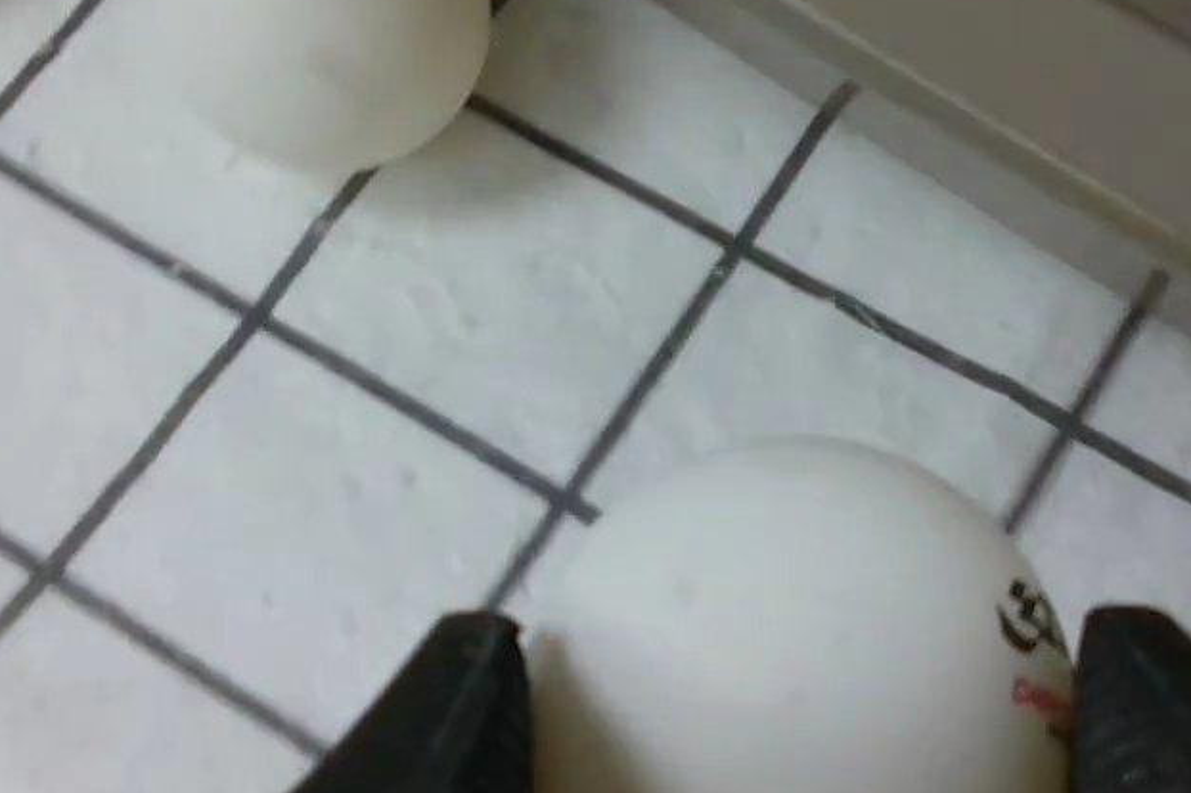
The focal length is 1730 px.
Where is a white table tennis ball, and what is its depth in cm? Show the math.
Position in the image: (801, 657)
Edge pixels: (533, 696), (1069, 696)
Span in the image = 1069 - 533 = 536 px
Physical span ≈ 3.4 cm
Distance = focal length * physical span / span in the image = 1730 * 3.4 / 536 = 11.0 cm
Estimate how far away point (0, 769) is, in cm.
19.4
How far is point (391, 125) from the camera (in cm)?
19.9
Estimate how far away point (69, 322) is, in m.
0.213
